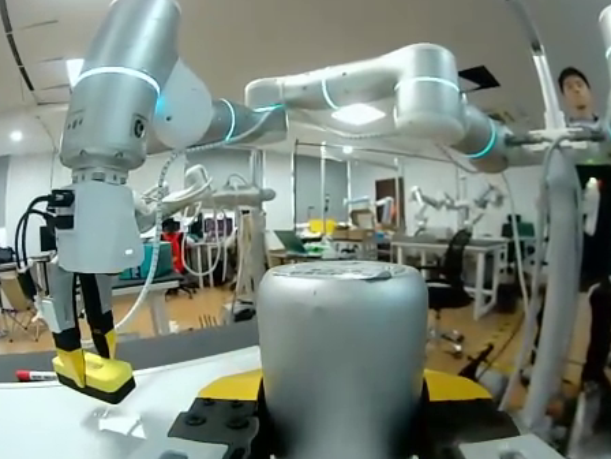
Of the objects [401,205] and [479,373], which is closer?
[479,373]

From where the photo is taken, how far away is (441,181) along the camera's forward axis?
4.475m

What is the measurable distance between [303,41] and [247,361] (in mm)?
2672

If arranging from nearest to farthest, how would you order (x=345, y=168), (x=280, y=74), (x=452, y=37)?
1. (x=452, y=37)
2. (x=280, y=74)
3. (x=345, y=168)

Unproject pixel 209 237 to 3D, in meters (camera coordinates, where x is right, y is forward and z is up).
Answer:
(-1.580, 4.555, -0.104)

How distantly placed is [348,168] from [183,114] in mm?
4998

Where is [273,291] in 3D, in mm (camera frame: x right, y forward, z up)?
(-9, 74, -16)

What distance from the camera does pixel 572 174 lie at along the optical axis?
0.530 meters

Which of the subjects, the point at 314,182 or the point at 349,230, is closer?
the point at 349,230

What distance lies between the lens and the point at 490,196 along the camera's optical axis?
2.811 m

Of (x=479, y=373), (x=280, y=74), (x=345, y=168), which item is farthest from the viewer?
(x=345, y=168)

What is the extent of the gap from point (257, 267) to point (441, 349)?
1.537 m

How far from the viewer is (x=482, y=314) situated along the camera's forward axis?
2.429 metres

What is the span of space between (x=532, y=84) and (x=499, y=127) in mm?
2973

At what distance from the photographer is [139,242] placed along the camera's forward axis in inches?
9.55

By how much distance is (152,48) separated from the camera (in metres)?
0.215

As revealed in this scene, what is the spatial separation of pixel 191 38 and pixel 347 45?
1.436 meters

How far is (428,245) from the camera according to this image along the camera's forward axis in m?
2.851

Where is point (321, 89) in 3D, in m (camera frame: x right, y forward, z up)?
(0.024, 0.560, 0.296)

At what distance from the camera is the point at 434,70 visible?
417mm

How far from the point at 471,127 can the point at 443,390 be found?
57.9cm

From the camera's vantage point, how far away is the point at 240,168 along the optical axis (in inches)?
204.56
